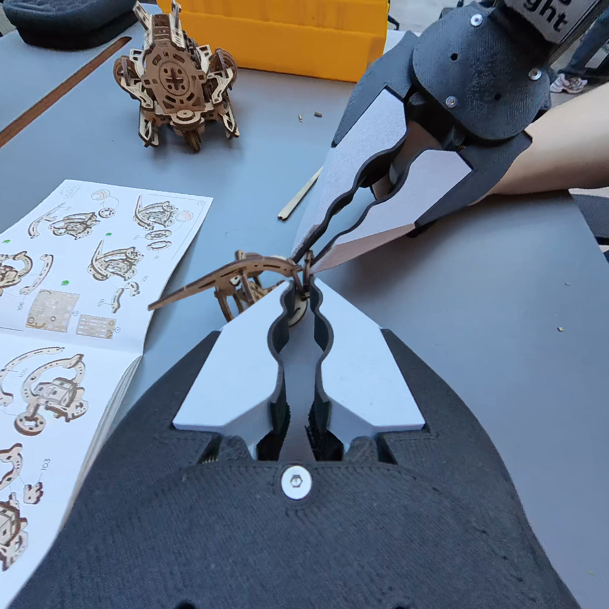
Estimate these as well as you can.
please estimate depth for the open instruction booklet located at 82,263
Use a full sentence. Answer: The depth of the open instruction booklet located at 82,263 is 18.5 centimeters.
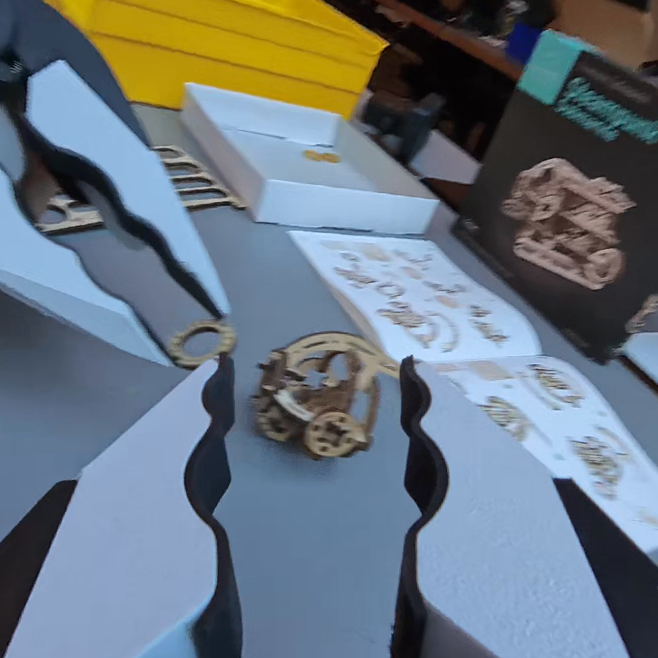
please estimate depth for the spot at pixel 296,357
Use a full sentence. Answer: The depth of the spot at pixel 296,357 is 23.5 centimeters.
